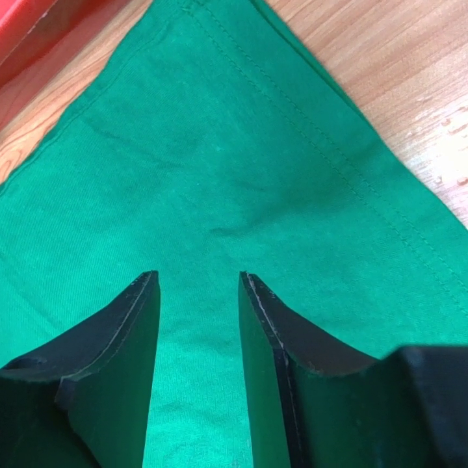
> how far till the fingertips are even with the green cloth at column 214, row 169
2.5 inches.
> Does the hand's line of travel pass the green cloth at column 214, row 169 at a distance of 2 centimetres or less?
Yes.
